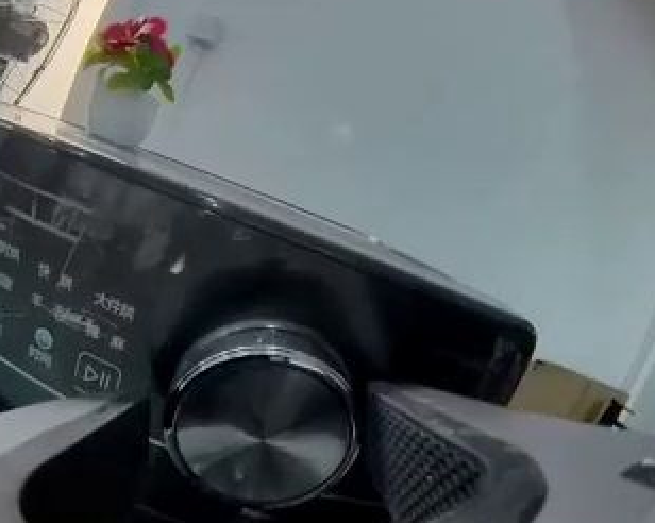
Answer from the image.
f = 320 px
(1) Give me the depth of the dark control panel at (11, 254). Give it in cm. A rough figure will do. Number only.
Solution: 9
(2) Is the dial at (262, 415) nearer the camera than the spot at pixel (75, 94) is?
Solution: Yes.
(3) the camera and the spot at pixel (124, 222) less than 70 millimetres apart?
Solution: No.
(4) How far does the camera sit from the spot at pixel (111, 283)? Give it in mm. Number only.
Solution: 95
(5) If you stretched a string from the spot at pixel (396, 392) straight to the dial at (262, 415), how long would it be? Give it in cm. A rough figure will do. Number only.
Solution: 4
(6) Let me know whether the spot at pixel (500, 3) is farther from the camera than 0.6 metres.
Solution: Yes.
